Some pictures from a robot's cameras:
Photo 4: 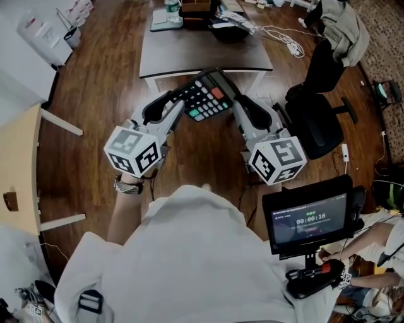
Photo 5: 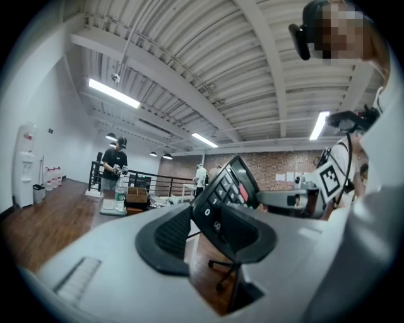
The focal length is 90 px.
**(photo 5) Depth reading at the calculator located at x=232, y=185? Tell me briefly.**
Around 0.13m.

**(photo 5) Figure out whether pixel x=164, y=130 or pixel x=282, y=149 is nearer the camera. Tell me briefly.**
Pixel x=282, y=149 is closer to the camera.

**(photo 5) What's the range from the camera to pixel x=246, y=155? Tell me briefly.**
It's 3.68m away.

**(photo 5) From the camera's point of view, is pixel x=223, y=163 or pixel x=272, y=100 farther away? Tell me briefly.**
Pixel x=223, y=163 is the farther one.

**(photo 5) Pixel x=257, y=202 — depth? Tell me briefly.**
0.17m, roughly.

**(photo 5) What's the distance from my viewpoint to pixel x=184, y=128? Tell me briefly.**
Depth: 3.82m.

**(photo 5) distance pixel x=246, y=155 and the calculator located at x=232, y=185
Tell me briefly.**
3.95m or so.

